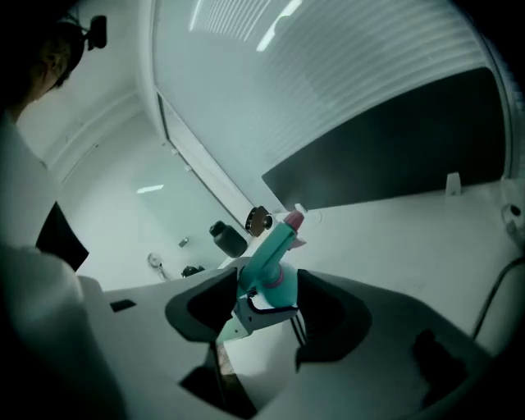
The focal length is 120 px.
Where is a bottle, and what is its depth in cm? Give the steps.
Position in the image: (226, 238)
Edge pixels: (219, 247), (236, 231)
Span in the image = √((236 - 219)² + (247 - 231)²) = 23 px
Actual span ≈ 12.4 cm
Distance = focal length · actual span / span in the image = 120 · 12.4 / 23 = 64.7 cm
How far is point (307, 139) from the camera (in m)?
0.37
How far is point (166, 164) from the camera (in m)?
1.36
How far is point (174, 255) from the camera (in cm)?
140.0
